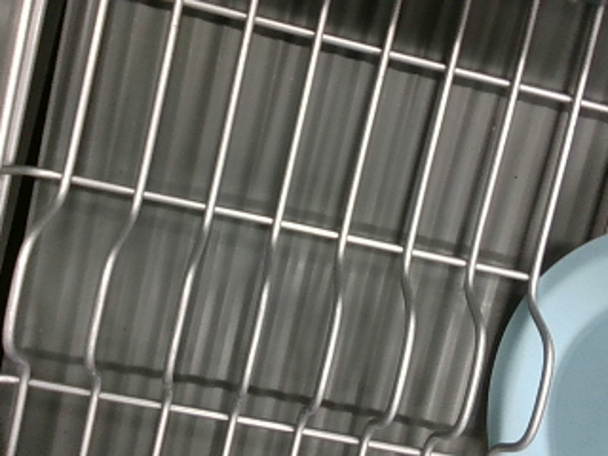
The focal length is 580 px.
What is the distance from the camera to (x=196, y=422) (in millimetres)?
284

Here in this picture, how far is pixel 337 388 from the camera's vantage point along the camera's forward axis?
28.2cm

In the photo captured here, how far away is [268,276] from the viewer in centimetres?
26.3

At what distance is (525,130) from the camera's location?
27.0 cm

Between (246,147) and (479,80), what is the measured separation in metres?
0.11

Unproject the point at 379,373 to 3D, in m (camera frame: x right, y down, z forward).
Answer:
(0.032, 0.071, 0.283)

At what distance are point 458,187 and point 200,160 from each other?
12.1cm

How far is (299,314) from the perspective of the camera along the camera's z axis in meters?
0.28

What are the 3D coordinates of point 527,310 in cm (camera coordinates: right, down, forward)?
(9.8, 3.9, 26.9)

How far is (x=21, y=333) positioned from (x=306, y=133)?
15.9 cm

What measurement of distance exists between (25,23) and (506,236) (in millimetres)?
227

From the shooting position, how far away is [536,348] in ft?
0.87

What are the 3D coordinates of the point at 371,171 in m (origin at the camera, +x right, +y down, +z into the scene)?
(0.027, -0.026, 0.269)

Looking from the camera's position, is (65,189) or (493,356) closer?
(65,189)

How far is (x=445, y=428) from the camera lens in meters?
0.29

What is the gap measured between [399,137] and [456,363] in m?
0.11

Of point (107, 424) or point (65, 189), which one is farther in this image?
point (107, 424)

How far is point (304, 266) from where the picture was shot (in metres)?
0.28

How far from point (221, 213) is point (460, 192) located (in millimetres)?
112

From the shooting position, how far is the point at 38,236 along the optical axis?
237mm
